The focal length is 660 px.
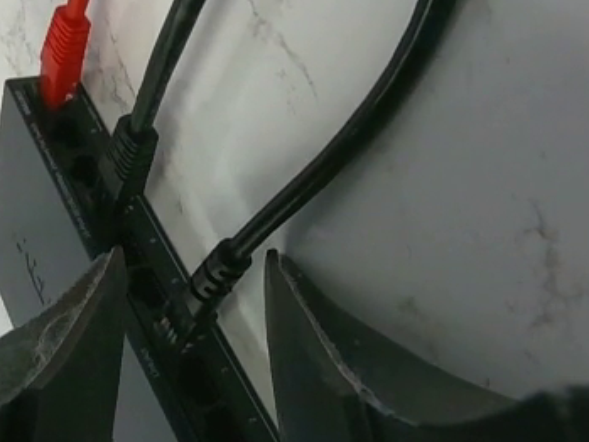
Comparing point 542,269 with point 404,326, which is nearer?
point 542,269

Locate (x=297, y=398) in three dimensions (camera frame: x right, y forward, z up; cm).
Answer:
(0.0, 10.2, -2.7)

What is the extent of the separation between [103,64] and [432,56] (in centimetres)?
12.6

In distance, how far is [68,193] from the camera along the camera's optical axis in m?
0.186

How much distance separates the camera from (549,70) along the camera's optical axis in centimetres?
9.6

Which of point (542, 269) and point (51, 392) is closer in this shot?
point (51, 392)

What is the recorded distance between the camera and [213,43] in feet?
0.508

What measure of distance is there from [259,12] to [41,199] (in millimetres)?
101

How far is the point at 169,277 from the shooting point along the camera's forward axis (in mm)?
180

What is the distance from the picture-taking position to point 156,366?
16.6 cm

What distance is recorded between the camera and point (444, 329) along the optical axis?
122 mm

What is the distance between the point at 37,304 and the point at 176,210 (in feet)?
0.246

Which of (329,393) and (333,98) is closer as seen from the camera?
(329,393)

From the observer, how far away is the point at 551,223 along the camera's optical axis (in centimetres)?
10.2

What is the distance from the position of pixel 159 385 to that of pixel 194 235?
0.136 feet

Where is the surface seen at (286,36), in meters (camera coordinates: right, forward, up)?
(-0.002, 0.135, 0.038)

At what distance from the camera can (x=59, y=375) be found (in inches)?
3.15

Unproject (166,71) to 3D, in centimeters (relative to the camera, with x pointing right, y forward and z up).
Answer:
(-3.1, 15.3, 3.6)

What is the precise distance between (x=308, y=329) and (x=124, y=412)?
101 millimetres

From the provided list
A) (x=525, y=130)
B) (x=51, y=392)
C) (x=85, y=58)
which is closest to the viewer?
(x=51, y=392)

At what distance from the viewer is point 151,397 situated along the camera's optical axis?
0.537 ft

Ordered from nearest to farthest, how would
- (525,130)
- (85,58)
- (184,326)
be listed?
1. (525,130)
2. (184,326)
3. (85,58)
